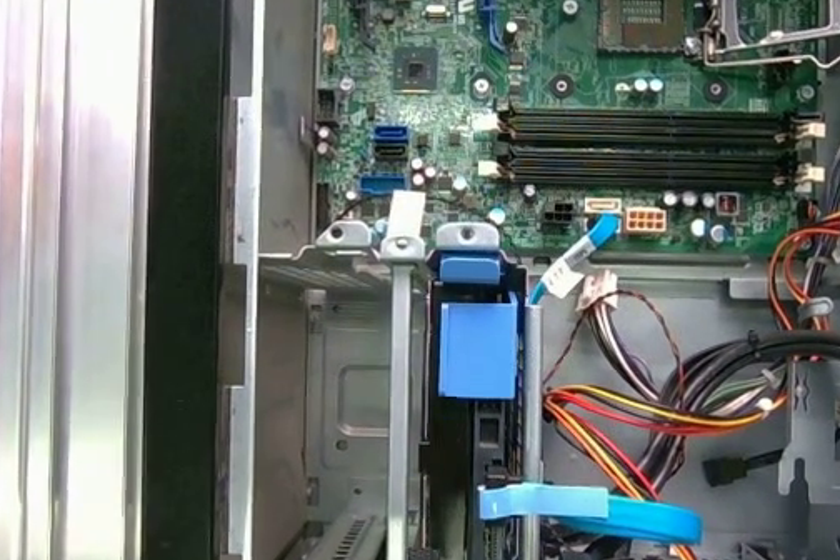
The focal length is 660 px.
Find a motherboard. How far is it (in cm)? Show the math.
Pixel: (517, 75)
Edges: (317, 87), (815, 87)
Size in pixels = 815 − 317 = 498 px
Physical size ≈ 24.1 cm
Distance from the camera = focal length × physical size ÷ size in pixels = 660 × 24.1 ÷ 498 = 31.9 cm
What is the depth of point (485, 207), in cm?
31.9
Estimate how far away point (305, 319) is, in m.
0.325
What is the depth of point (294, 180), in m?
0.292
